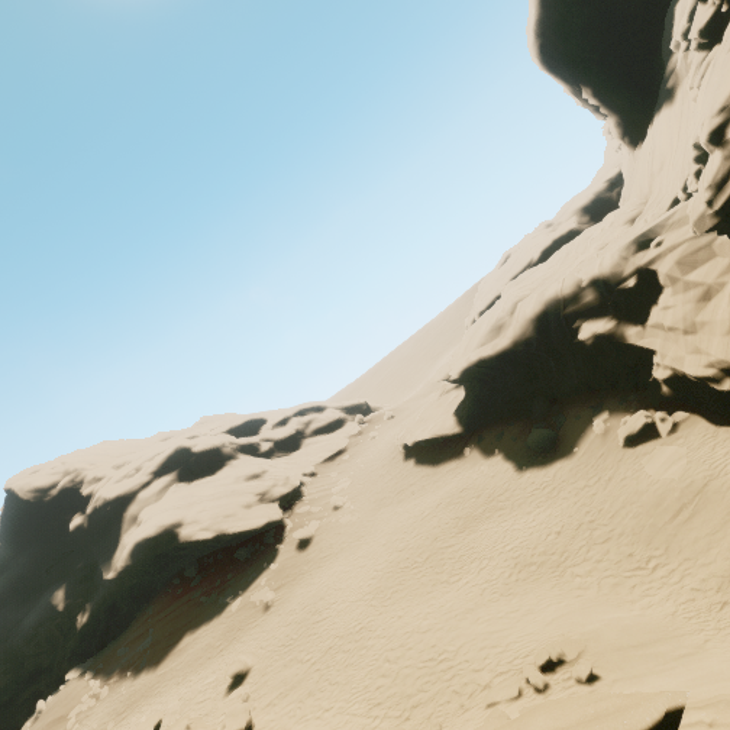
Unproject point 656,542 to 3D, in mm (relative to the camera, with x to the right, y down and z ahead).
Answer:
(9875, 6121, 15977)

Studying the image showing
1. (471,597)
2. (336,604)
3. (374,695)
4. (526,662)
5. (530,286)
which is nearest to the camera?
(526,662)

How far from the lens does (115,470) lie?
1887 inches

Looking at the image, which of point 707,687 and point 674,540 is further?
point 674,540

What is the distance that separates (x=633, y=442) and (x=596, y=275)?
8.16m

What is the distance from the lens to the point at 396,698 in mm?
14587

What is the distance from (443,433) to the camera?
3316cm

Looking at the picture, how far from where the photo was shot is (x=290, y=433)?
52.4 m

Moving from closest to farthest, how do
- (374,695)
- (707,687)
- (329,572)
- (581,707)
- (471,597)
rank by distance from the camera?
(581,707) → (707,687) → (374,695) → (471,597) → (329,572)

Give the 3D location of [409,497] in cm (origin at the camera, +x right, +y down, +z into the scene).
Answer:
(292, 920, 3135)

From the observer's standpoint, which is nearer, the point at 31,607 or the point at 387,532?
the point at 387,532

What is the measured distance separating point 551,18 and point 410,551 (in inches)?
1272

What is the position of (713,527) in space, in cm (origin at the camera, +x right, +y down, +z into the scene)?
(1080, 516, 1475)

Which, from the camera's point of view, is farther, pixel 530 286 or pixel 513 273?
pixel 513 273

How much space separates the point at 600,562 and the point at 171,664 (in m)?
27.2

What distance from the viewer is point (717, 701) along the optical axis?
9.34 meters

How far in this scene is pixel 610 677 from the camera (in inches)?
455

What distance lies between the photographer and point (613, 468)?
20.3 metres

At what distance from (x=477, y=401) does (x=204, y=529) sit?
75.6ft

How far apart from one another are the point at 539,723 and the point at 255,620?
83.5 feet

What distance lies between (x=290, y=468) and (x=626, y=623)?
3657 centimetres

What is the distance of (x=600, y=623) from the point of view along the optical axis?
13.7 m

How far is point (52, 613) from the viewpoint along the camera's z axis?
38.5 meters
